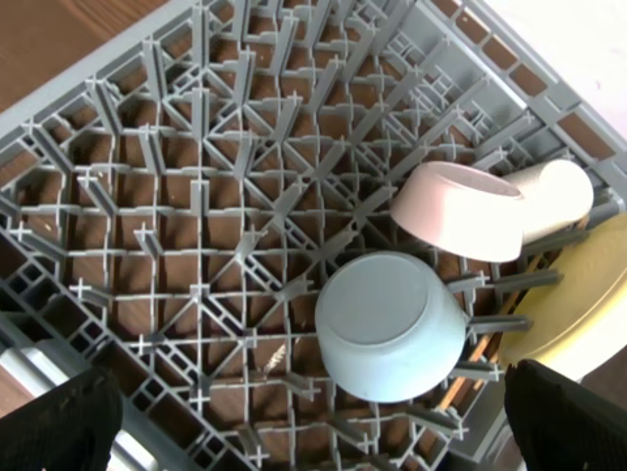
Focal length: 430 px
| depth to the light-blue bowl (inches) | 12 |
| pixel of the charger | no charger in view |
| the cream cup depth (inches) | 15 |
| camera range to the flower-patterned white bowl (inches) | flower-patterned white bowl not found |
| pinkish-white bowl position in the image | [461, 211] |
